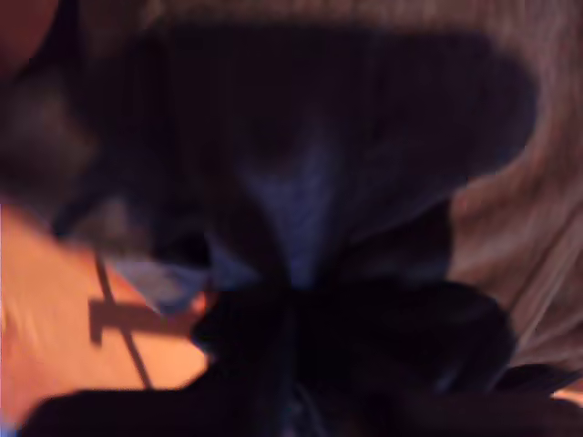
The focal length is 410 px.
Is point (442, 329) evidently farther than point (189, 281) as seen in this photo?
No

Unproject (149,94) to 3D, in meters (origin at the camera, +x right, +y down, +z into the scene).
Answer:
(-0.047, -0.040, 0.134)

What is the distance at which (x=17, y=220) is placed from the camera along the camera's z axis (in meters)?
0.17

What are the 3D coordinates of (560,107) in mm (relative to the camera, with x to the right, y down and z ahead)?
(71, -30, 111)

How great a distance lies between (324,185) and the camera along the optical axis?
0.12 meters

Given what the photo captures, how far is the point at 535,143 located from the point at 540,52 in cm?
2.4

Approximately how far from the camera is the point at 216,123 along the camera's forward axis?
0.413ft

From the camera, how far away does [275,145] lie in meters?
0.12

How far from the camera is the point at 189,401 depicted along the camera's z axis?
0.183 ft

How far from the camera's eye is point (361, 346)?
0.10 metres

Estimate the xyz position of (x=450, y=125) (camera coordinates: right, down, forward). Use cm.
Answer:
(4.2, -2.6, 11.5)

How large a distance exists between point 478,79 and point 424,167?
0.088ft

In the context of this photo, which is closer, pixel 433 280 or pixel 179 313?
pixel 433 280

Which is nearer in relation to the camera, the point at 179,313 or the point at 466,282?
the point at 466,282

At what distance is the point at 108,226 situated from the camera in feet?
0.49

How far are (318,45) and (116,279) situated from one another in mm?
111

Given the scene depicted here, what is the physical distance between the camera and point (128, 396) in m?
0.06

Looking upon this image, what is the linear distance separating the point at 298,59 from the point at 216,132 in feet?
0.11

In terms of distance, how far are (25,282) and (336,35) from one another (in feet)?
0.51

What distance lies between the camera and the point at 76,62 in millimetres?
140

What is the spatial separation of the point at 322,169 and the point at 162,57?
6.1 centimetres
